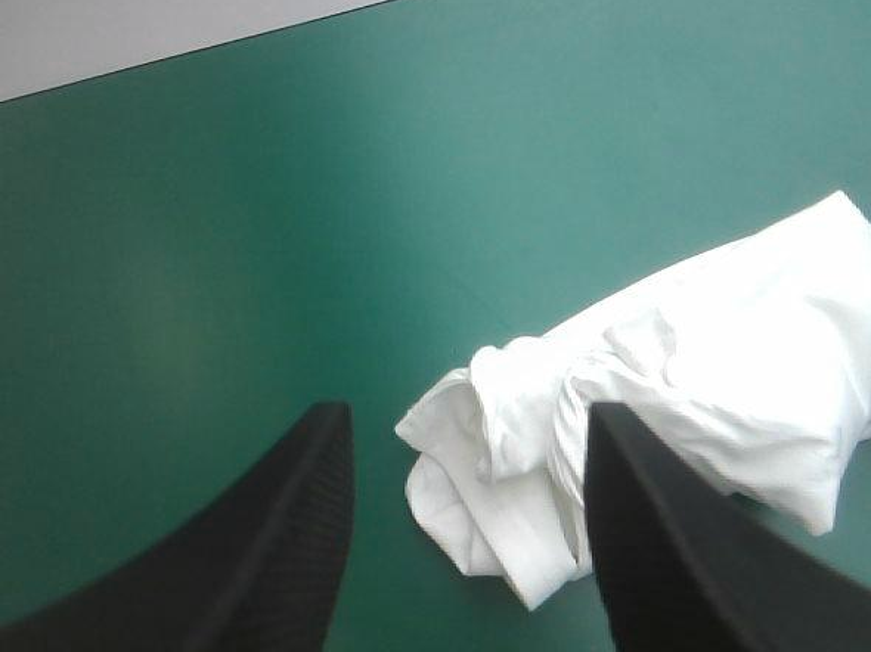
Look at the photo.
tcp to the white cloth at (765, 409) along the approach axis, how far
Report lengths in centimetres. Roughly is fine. 17cm
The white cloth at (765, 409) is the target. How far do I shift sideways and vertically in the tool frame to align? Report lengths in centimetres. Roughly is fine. right 13cm and down 10cm
